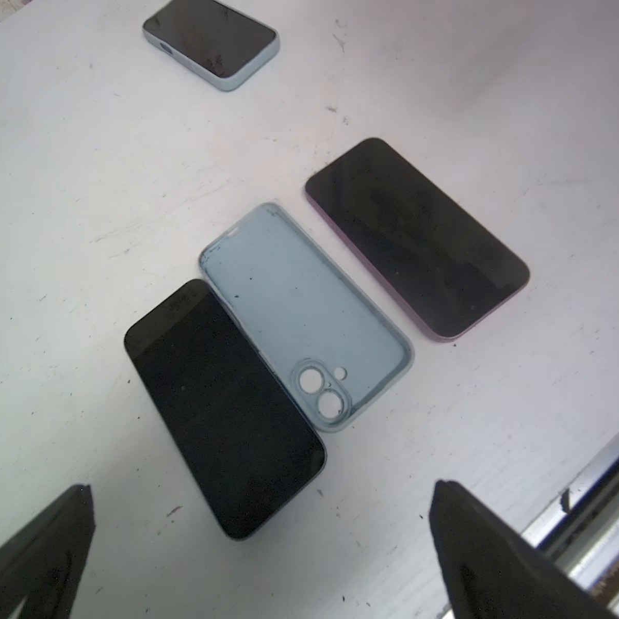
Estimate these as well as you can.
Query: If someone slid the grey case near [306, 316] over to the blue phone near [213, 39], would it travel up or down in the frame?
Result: up
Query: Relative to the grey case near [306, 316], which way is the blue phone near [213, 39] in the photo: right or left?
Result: left
